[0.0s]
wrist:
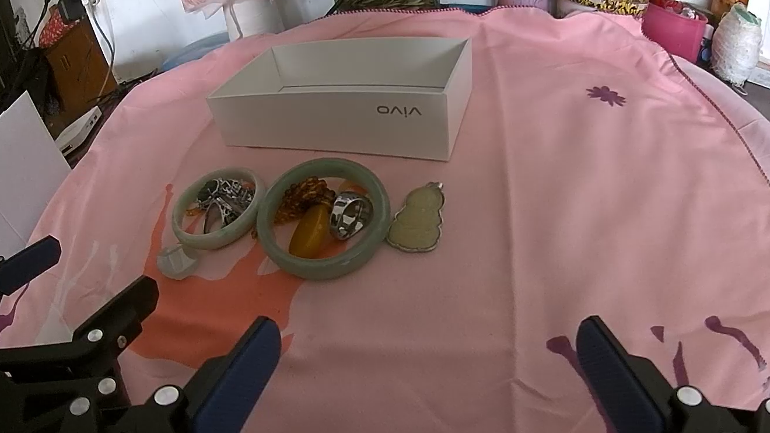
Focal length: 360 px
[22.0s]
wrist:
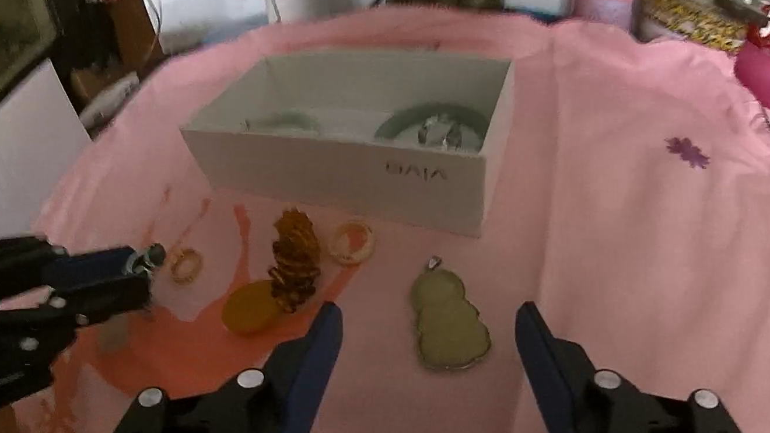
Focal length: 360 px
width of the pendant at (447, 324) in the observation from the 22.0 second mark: 1.0 inches
